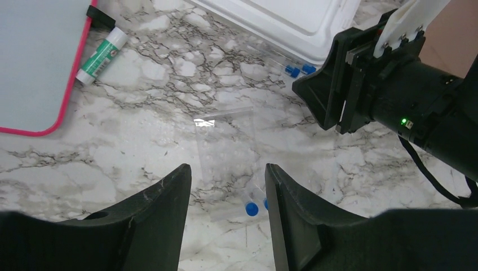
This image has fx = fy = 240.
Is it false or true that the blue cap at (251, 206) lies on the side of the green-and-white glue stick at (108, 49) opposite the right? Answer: false
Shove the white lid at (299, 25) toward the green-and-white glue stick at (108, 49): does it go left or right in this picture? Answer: left
